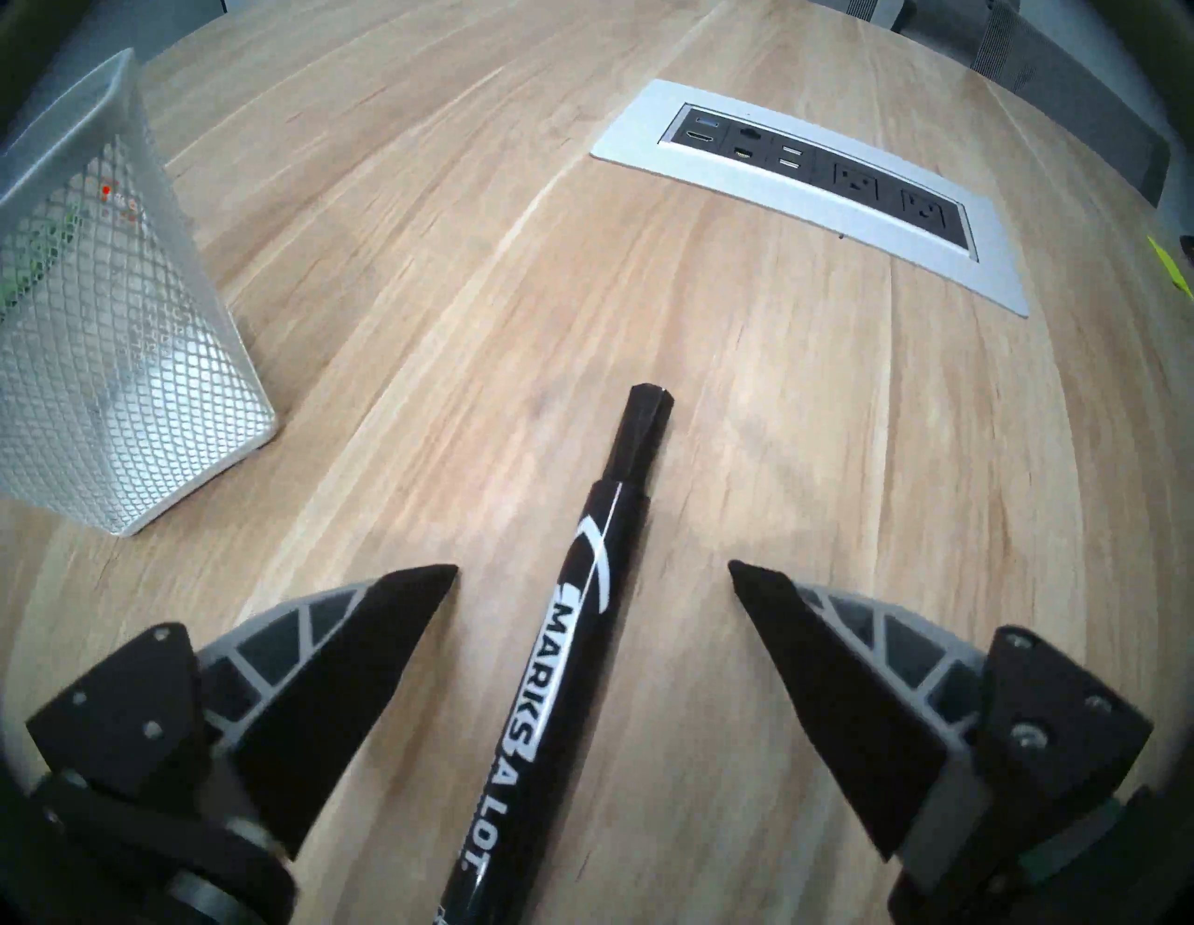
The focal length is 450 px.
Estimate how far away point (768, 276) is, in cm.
18.8
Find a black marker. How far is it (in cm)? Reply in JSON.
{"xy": [491, 878], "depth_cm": 7.8}
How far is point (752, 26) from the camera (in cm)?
37.1
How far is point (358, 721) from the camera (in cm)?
7.5
